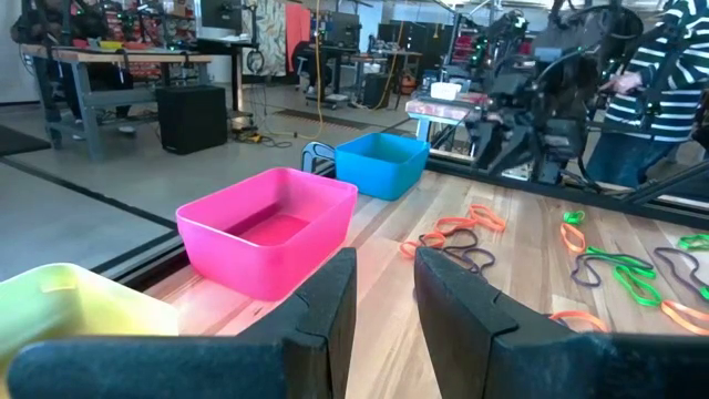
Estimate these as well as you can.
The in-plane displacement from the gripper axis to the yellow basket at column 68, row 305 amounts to 21.6 cm left and 10.0 cm down.
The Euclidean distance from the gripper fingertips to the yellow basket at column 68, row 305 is 26.5 cm.
